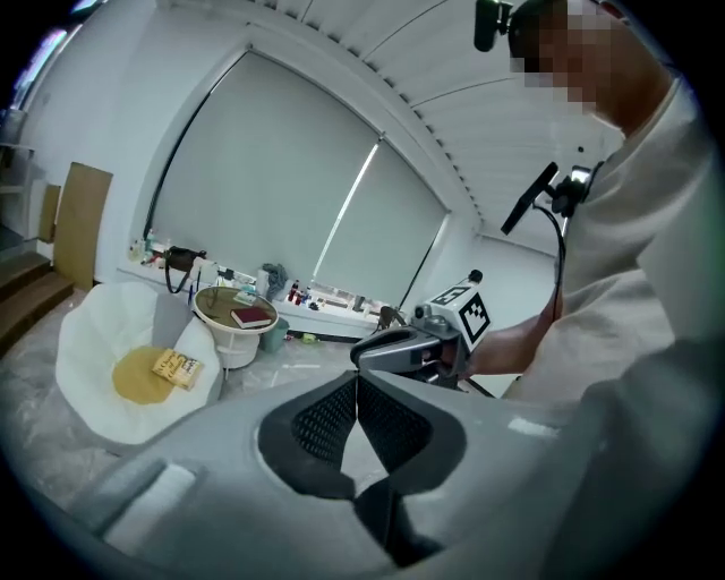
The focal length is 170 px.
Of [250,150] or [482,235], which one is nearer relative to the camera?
[250,150]

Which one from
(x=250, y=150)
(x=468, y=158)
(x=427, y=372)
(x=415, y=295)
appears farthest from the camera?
(x=415, y=295)

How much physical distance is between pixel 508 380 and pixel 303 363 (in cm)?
295.2

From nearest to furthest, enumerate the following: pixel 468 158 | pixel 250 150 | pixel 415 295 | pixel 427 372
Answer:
pixel 427 372
pixel 250 150
pixel 468 158
pixel 415 295

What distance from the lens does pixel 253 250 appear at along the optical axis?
1.467 meters

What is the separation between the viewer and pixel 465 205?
235.8 centimetres

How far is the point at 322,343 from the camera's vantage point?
6.387 feet

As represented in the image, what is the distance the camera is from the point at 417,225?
7.788 ft

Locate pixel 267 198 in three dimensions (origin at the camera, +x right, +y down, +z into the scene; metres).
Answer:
(-0.863, -0.830, 1.370)

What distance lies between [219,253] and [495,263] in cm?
405.3

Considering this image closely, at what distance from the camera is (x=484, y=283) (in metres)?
2.768

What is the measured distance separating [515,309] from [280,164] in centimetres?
381.2

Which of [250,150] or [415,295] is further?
[415,295]

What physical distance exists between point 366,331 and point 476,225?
109.51 inches

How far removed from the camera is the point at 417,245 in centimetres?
251.0

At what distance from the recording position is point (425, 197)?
2.251 m

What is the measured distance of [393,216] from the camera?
2.108 meters

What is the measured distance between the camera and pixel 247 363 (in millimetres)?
1081

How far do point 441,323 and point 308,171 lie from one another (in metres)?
1.822

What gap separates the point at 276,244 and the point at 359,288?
1153 millimetres

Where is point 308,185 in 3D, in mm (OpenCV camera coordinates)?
(-514, -1014, 1499)

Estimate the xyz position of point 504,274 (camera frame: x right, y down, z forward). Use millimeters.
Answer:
(2565, -239, 2530)
